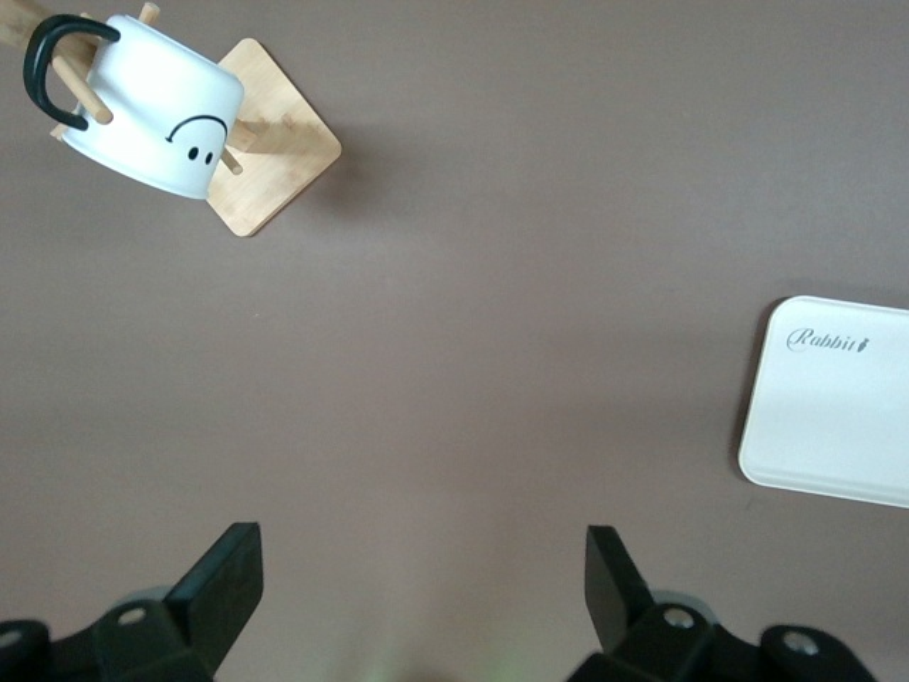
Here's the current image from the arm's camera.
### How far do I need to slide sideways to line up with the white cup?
0.171 m left.

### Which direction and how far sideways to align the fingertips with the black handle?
0.221 m left.

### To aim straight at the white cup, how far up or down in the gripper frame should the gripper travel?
0.202 m up.

